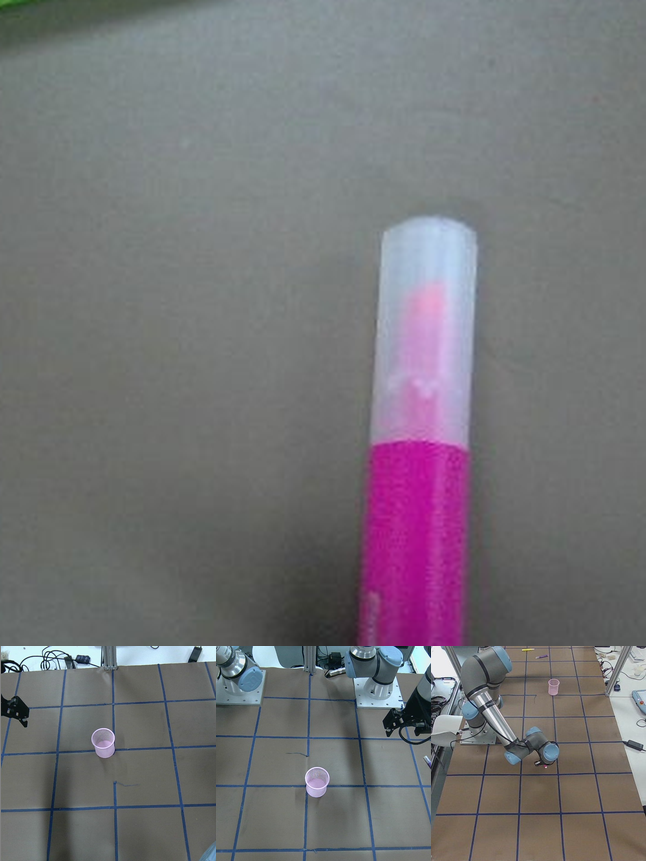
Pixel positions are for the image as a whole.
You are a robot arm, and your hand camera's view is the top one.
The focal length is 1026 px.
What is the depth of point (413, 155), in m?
0.175
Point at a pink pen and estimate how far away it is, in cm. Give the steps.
Pixel: (411, 642)
Opposite edges: (360, 593), (463, 597)
Size in the image = sqrt((463 - 360)^2 + (597 - 593)^2) = 103 px
Actual size ≈ 1.6 cm
Distance = focal length * actual size / size in the image = 1026 * 1.6 / 103 = 15.9 cm
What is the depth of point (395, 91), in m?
0.177
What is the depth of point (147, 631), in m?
0.162
